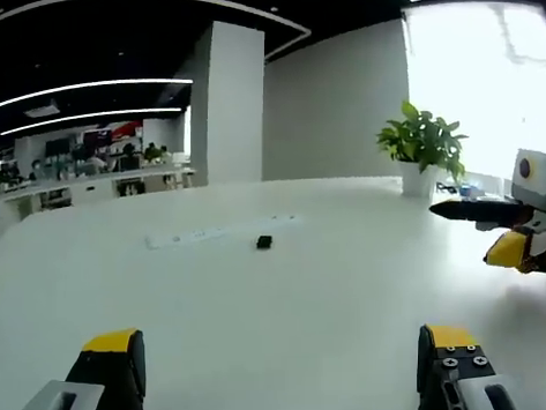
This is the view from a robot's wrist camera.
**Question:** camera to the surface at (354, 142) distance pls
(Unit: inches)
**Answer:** 101.8 inches.

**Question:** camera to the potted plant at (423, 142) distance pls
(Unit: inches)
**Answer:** 28.3 inches.

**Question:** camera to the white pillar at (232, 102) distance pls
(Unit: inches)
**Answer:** 98.1 inches.

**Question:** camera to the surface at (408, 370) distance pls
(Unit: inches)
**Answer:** 4.7 inches.

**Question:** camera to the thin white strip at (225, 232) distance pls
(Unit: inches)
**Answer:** 16.0 inches.

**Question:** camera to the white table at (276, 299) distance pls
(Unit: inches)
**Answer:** 8.5 inches.

